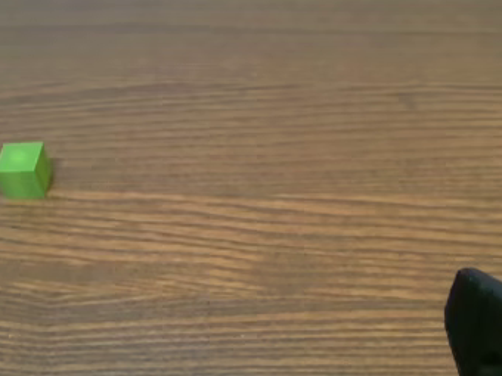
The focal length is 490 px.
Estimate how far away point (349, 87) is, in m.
0.40
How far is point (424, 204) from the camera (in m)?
0.31
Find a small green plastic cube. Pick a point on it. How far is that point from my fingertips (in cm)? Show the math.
Where the fingertips would meet: at (208, 293), depth ~ 9.9 cm
Small green plastic cube: at (24, 168), depth ~ 30.9 cm
Ahead = object depth - fingertip depth = 30.9 - 9.9 = 21.0 cm
Right of the fingertips ~ -11.7 cm
Down from the fingertips ~ -1.5 cm
Distance = sqrt(ahead**2 + right**2 + down**2) = sqrt(21.0**2 + (-11.7)**2 + (-1.5)**2) = 24.1 cm
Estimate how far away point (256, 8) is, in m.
0.51
